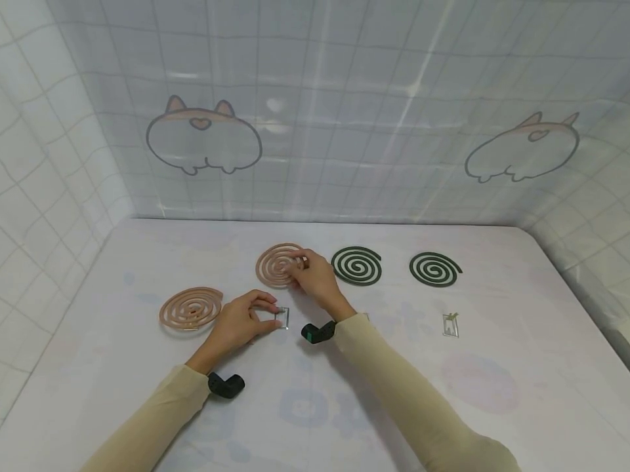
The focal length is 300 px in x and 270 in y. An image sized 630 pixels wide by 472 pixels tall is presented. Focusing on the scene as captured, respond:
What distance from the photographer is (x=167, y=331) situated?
528mm

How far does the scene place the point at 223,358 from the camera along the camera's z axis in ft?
1.610

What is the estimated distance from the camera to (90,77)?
0.448 meters

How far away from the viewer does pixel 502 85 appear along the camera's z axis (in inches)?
20.06

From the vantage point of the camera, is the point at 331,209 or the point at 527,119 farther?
the point at 331,209

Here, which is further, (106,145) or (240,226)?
(240,226)

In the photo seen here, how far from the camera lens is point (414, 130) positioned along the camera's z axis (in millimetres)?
561

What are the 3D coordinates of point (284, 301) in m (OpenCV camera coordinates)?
(-0.060, 0.144, 0.598)

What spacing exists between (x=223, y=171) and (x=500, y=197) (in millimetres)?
619

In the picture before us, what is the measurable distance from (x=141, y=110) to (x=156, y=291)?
36.8 cm

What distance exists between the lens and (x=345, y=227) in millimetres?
760

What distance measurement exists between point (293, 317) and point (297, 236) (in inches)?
8.89

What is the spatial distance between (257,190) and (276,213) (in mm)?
87

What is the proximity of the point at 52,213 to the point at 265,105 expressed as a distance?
15.44 inches

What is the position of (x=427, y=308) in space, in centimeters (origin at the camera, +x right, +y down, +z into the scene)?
(21.9, 15.7, 61.5)

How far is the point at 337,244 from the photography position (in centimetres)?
70.4

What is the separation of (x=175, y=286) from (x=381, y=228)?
0.493m

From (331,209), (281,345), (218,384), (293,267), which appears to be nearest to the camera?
(218,384)

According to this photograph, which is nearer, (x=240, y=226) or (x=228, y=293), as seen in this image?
(x=228, y=293)

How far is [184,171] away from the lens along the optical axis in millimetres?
598

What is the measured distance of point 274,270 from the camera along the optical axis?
2.099 ft

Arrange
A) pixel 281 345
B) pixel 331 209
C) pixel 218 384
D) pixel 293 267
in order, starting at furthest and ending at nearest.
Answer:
pixel 331 209
pixel 293 267
pixel 281 345
pixel 218 384

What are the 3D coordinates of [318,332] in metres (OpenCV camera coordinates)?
(0.005, 0.176, 0.503)
